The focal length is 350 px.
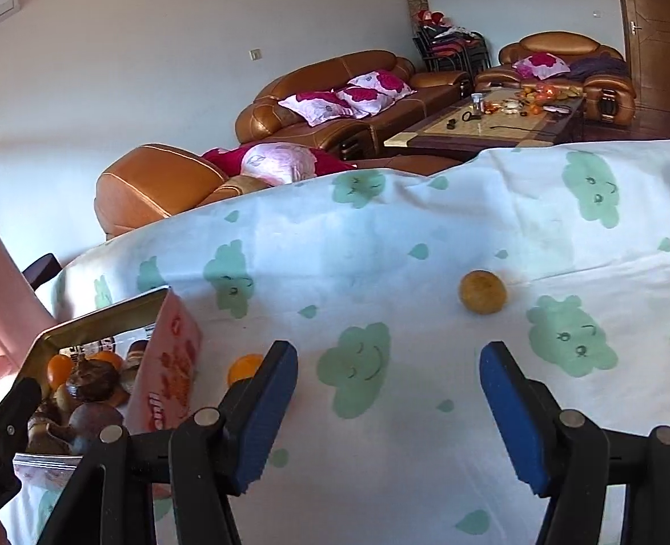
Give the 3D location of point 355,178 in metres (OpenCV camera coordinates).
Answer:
(0.016, -0.075, 0.275)

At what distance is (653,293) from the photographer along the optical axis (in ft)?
0.52

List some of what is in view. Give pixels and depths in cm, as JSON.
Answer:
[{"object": "small yellow fruit", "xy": [483, 291], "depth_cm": 19.5}, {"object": "tablecloth", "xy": [394, 257], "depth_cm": 24.1}]

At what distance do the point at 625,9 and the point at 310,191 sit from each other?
14.333ft

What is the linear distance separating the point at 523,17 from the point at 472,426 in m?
4.41

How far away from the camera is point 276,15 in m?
2.42

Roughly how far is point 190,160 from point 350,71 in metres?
2.20

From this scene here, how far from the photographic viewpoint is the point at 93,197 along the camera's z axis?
6.248 feet

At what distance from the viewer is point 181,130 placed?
223.4cm

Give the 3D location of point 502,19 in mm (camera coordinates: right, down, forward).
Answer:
(1827, -2933, 2916)

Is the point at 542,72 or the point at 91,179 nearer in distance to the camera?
the point at 91,179

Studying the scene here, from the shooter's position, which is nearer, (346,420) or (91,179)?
(346,420)

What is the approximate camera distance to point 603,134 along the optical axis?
2.09 meters

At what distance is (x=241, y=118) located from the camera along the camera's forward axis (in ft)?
8.05

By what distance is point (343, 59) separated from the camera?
2791mm

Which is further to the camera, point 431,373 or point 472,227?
point 472,227

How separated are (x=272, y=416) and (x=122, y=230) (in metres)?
1.74

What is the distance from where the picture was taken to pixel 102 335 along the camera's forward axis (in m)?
0.28
